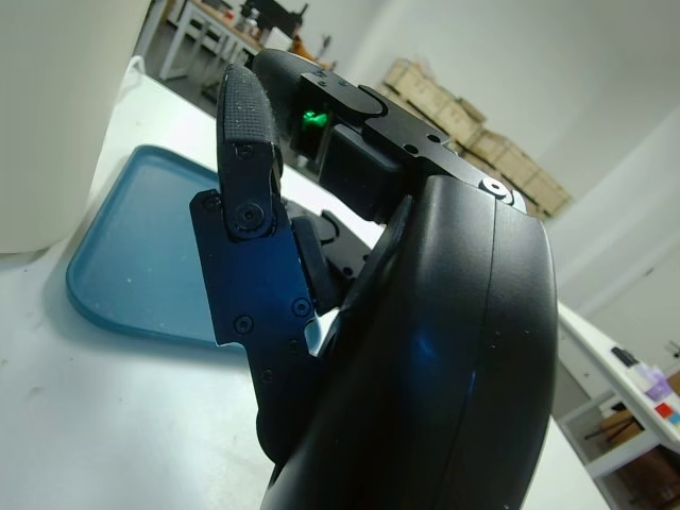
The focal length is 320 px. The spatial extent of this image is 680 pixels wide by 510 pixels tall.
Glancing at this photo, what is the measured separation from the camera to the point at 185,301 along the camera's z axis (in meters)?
0.21

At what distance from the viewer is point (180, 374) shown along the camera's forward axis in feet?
0.56

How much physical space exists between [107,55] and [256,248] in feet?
0.44

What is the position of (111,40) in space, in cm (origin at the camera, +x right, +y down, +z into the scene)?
(-9.5, -9.1, 13.7)

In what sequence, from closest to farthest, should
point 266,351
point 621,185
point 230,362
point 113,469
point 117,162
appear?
point 266,351 → point 113,469 → point 230,362 → point 117,162 → point 621,185

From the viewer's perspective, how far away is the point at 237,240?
0.08m

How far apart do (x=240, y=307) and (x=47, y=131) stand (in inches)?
5.51

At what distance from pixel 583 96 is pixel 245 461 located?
4.23m

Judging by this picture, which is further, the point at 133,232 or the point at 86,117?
the point at 133,232

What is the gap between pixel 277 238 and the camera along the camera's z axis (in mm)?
77

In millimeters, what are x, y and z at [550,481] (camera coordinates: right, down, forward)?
(256, 268, 359)

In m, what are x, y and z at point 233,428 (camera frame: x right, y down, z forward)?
(-0.050, 0.094, 0.167)

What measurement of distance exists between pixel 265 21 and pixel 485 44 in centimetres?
215.7

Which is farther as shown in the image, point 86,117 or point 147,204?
point 147,204

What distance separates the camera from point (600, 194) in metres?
2.97

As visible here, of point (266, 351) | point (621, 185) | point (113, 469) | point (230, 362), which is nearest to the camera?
point (266, 351)

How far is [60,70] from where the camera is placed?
0.13 metres

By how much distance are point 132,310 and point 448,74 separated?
375.4 centimetres

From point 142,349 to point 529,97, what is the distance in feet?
13.05

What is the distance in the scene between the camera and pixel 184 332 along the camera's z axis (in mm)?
190

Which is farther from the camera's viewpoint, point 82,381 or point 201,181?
point 201,181

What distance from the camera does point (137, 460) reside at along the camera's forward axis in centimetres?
13.5

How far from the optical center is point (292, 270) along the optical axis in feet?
0.25
